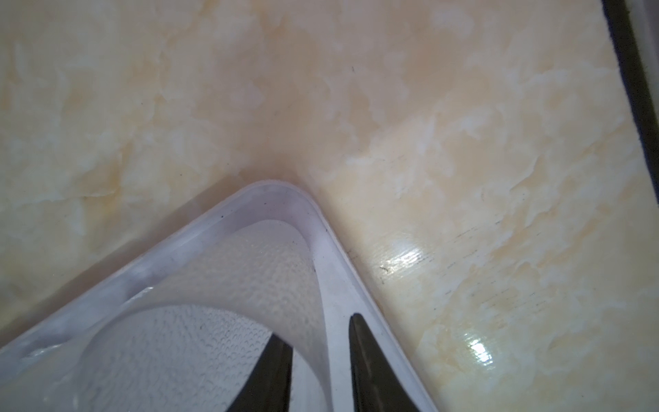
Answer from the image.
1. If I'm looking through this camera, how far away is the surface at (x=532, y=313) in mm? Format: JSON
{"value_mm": 175}
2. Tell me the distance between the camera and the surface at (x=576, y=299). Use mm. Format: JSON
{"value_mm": 172}
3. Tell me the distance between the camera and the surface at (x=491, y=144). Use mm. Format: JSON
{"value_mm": 150}
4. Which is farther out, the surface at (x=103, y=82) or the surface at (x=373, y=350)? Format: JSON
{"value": "surface at (x=103, y=82)"}
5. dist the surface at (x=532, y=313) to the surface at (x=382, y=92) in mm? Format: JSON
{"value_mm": 191}
